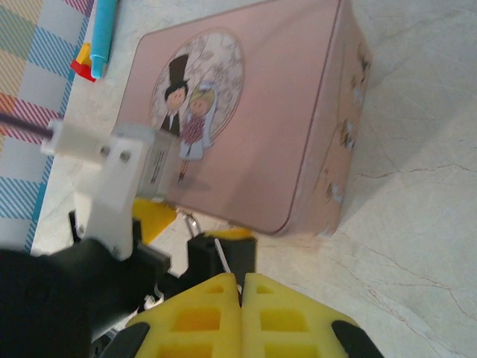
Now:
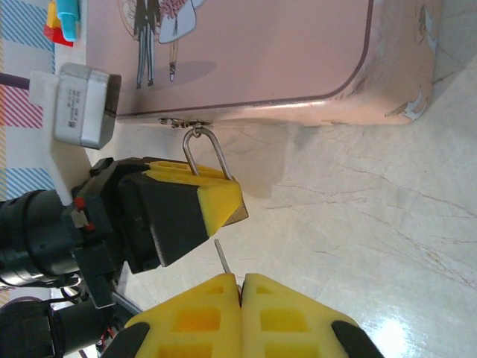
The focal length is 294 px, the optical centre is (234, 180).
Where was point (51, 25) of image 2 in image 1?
[80, 62]
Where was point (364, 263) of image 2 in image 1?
[325, 295]
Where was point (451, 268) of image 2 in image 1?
[383, 301]
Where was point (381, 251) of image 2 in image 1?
[338, 286]
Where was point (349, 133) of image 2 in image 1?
hidden
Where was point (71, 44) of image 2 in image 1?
[94, 80]
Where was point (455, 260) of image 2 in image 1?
[386, 296]
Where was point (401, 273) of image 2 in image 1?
[350, 303]
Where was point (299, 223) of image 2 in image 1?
[280, 260]
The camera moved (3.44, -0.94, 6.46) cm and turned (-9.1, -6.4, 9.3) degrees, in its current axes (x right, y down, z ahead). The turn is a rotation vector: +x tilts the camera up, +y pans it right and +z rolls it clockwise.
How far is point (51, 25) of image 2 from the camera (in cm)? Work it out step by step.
Match in image 1: (80, 62)
Lens distortion: small
Corrected for the turn = (80, 62) rotated by (9.1, 6.4, -9.3) degrees = (90, 38)
Shift in x = 90 - 51 = 39 px
Pixels from centre = 90 - 234 = -144 px
Depth = (focal length * move right - pixels from centre * move ahead) / shift = (294 * 3.44 - (-144) * 6.46) / 39 = (1011.36 - (-930.24)) / 39 = 1941.6 / 39 = 49.8 cm
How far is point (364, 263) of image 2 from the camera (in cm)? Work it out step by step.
Match in image 1: (325, 295)
Lens distortion: small
Corrected for the turn = (325, 295) rotated by (9.1, 6.4, -9.3) degrees = (371, 229)
Shift in y = 229 - 263 = -34 px
Pixels from centre = 229 - 180 = 49 px
Depth = (focal length * move down - pixels from centre * move ahead) / shift = (294 * (-0.94) - 49 * 6.46) / (-34) = (-276.36 - 316.54) / (-34) = -592.9 / (-34) = 17.4 cm
